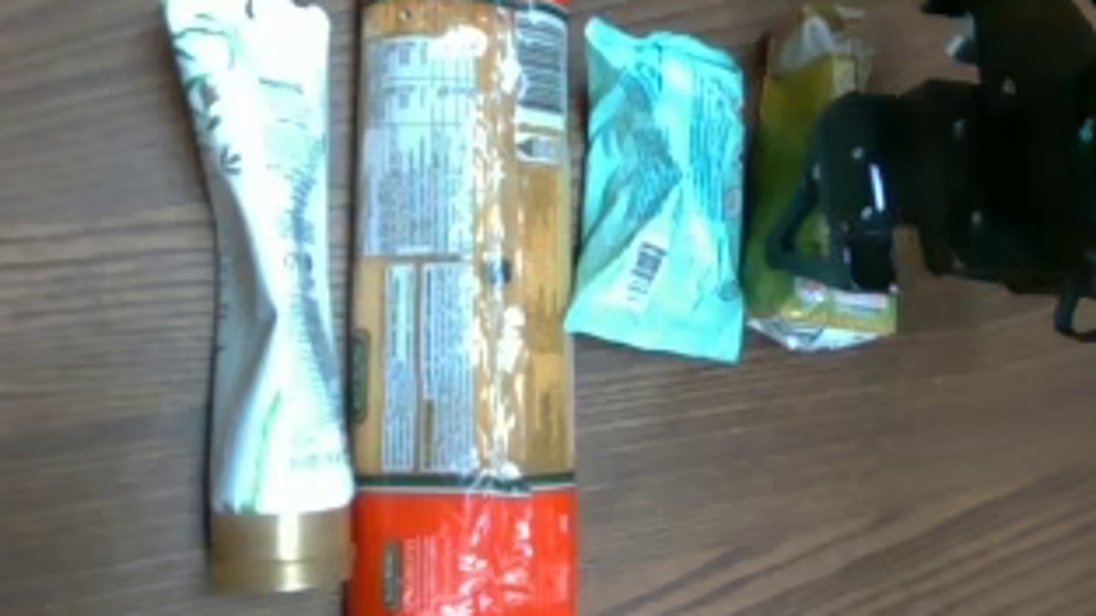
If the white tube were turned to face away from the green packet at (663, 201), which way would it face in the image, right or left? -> left
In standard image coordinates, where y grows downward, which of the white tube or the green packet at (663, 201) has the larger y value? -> the green packet
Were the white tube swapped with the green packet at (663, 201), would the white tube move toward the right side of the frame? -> yes
